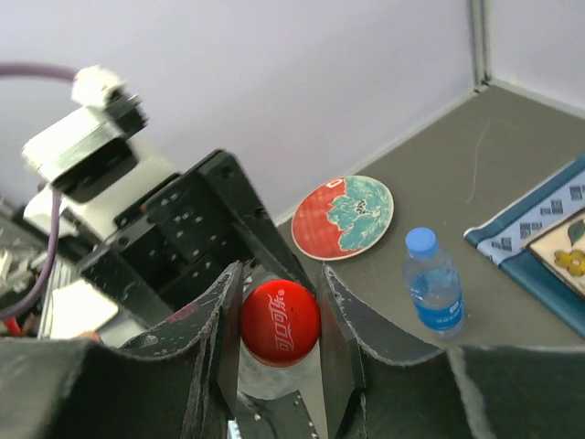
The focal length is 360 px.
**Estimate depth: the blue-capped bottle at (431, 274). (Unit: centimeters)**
Approx. 41.6 cm

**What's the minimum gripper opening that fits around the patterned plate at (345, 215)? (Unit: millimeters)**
Approx. 215 mm

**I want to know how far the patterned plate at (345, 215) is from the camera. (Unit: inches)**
Approx. 29.5 in

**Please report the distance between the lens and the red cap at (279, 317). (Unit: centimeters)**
Approx. 9.1 cm

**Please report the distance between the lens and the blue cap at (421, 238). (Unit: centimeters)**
Approx. 39.4 cm

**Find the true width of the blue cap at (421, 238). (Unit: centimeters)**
Approx. 3.2 cm

